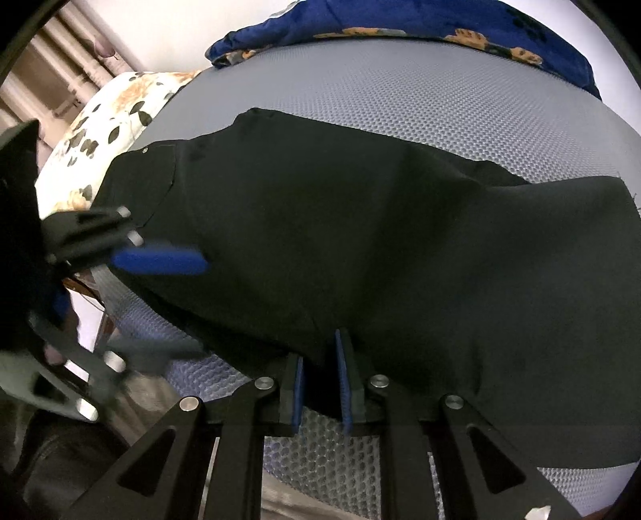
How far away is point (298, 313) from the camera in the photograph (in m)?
0.140

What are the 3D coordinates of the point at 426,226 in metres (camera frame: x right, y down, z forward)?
(0.064, -0.027, 0.136)

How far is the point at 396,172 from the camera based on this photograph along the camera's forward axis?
15.5cm

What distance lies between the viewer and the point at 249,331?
144 millimetres

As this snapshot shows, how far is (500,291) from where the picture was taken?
0.370ft

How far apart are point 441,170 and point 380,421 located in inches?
6.08

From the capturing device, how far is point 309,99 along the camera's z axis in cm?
23.8

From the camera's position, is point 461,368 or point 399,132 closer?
point 461,368

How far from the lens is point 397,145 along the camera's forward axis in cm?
16.4

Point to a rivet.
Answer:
(144, 151)

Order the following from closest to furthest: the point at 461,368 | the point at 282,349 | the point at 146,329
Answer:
the point at 461,368, the point at 282,349, the point at 146,329

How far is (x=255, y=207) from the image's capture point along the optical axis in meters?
0.176

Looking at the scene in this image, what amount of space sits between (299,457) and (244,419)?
0.281ft

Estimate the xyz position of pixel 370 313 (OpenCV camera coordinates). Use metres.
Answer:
(0.028, 0.022, 0.131)

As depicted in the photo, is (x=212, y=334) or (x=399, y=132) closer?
(x=212, y=334)

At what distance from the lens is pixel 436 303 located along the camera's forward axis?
12.1cm

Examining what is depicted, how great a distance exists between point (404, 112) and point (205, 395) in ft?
0.966

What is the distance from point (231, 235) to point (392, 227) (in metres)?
0.110

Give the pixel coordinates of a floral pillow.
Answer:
(107, 132)
